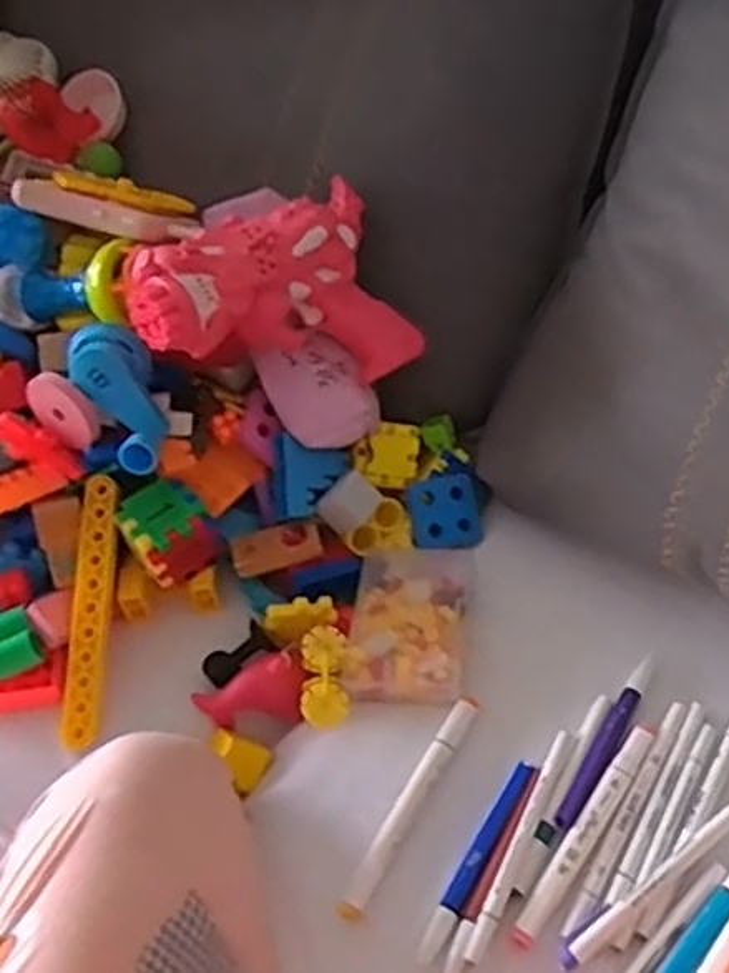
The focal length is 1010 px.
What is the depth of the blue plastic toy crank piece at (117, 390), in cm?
66.8
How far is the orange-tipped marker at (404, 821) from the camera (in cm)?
61.1
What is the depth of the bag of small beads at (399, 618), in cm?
68.5
